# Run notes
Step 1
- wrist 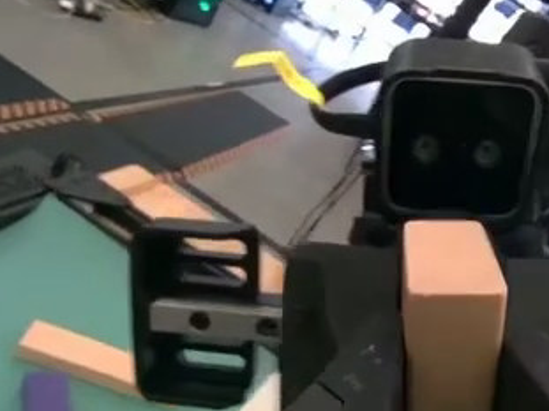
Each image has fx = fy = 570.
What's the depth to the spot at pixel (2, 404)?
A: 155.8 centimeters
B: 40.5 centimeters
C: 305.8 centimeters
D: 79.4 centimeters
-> B: 40.5 centimeters
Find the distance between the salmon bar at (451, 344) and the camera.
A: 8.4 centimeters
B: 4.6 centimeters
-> A: 8.4 centimeters
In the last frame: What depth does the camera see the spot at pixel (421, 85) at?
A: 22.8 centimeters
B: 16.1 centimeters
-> B: 16.1 centimeters
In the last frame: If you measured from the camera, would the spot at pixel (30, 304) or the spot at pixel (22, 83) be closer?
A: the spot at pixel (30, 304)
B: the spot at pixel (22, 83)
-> A: the spot at pixel (30, 304)
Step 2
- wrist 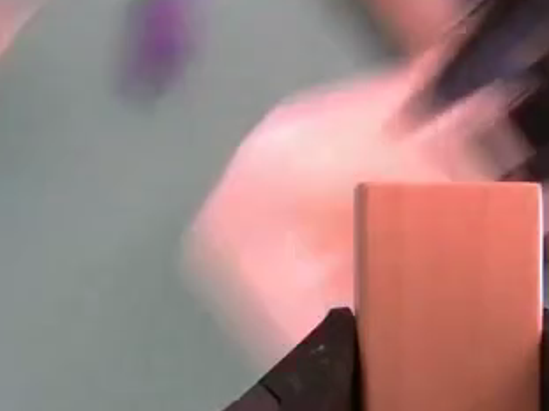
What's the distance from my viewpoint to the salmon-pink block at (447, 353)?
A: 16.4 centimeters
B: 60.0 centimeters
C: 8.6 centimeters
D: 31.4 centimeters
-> C: 8.6 centimeters
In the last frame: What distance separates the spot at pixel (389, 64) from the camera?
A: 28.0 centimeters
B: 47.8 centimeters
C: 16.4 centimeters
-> B: 47.8 centimeters
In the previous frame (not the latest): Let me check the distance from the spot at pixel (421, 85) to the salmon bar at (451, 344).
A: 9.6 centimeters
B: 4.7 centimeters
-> A: 9.6 centimeters
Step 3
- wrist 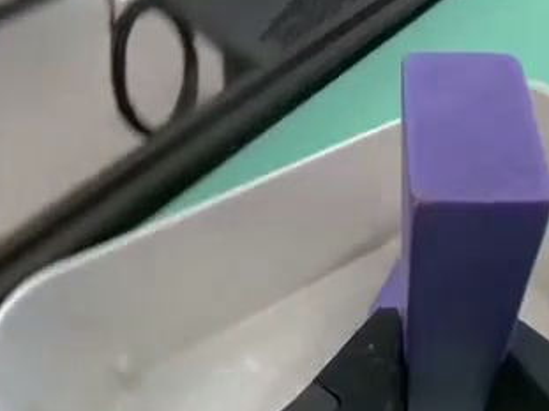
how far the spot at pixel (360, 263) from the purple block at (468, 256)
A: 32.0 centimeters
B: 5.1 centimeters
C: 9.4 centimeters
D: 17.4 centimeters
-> D: 17.4 centimeters
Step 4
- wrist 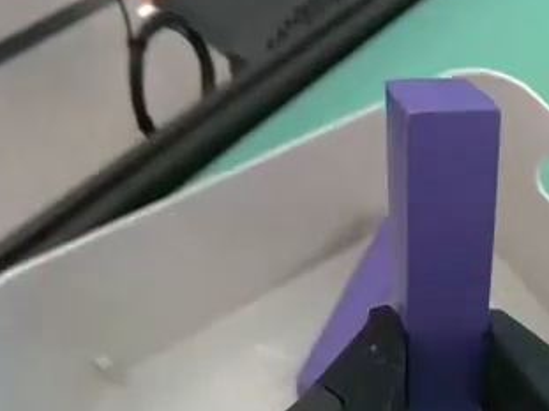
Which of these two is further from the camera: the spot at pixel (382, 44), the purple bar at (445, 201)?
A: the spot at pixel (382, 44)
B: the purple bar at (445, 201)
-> A: the spot at pixel (382, 44)
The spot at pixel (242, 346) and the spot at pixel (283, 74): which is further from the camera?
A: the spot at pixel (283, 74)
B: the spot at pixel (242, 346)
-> A: the spot at pixel (283, 74)
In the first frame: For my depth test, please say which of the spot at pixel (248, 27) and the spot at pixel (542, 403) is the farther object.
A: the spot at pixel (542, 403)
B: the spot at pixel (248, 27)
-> B: the spot at pixel (248, 27)
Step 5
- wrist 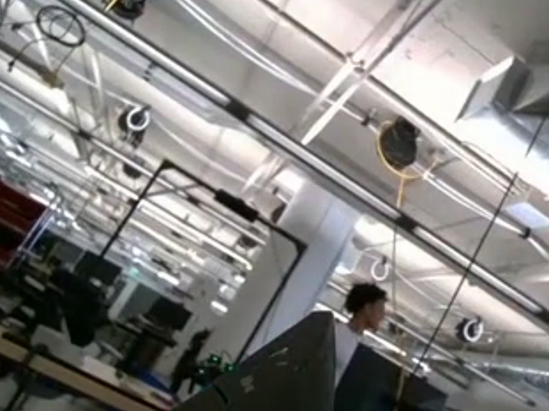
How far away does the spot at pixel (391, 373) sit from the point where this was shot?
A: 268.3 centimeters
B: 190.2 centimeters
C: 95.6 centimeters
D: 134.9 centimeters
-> A: 268.3 centimeters
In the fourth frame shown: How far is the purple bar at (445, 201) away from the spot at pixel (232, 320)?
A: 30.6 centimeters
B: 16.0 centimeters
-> B: 16.0 centimeters
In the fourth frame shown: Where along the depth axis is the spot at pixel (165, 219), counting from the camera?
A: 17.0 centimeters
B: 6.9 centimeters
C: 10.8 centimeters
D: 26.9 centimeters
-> A: 17.0 centimeters
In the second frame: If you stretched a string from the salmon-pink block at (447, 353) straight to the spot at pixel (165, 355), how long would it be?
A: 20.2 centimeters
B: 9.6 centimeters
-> A: 20.2 centimeters
